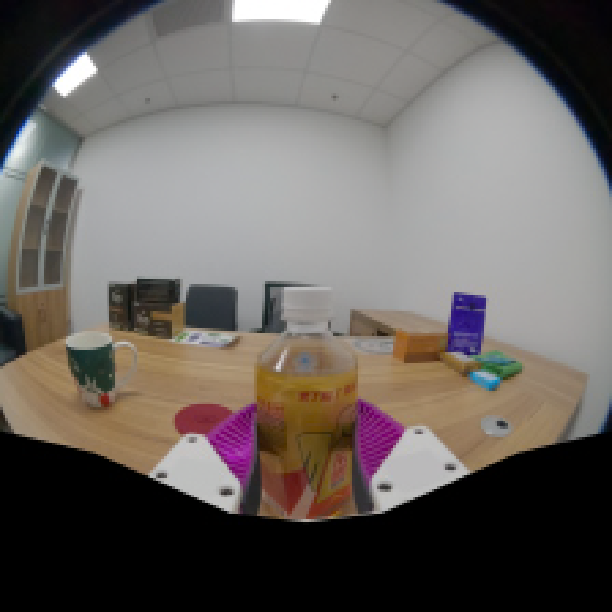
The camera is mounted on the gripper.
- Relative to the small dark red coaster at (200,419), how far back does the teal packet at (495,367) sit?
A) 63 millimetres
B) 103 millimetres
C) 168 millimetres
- C)
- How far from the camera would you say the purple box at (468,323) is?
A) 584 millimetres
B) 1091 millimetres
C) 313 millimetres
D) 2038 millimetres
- A)
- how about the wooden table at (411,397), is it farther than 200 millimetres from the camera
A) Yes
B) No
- A)
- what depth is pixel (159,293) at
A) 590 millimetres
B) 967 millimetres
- A)
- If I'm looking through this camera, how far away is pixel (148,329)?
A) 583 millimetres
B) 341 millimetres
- A)
